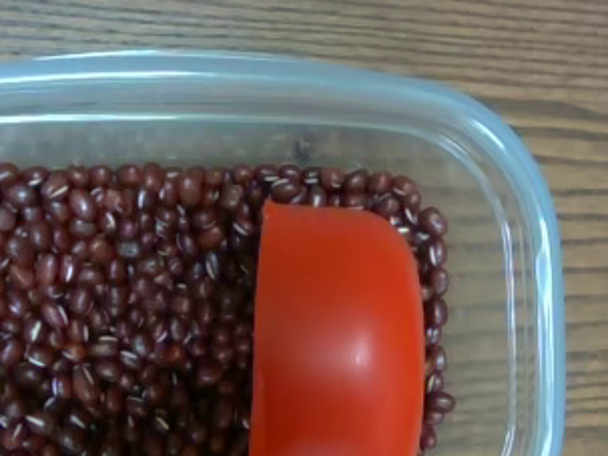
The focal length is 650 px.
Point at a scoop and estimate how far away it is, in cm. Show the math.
Pixel: (338, 406)
Endpoints: (251, 415), (419, 424)
Size in pixels = sqrt((419 - 251)**2 + (424 - 415)**2) = 168 px
Actual size ~ 3.0 cm
Depth = focal length * actual size / size in pixels = 650 * 3.0 / 168 = 11.6 cm
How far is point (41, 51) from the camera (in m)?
0.192
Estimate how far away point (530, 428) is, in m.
0.152
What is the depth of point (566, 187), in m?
0.233
